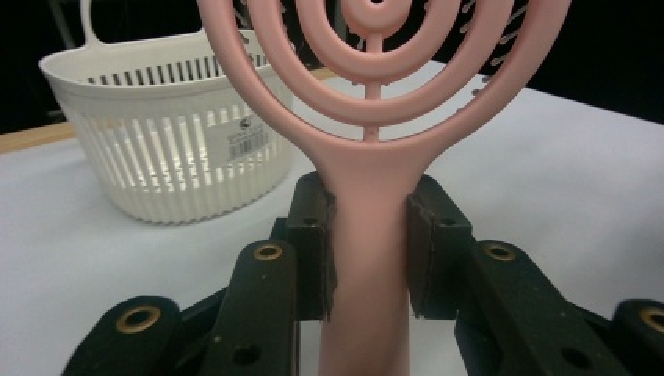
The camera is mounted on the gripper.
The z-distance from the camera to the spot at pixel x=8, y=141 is 34.9 cm.
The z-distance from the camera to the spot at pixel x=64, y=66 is 21.7 cm.
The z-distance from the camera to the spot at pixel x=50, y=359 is 16.1 cm.
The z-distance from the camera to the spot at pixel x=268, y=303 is 5.3 cm.
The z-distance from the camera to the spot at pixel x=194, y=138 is 20.2 cm.
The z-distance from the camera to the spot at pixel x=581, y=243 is 24.2 cm.
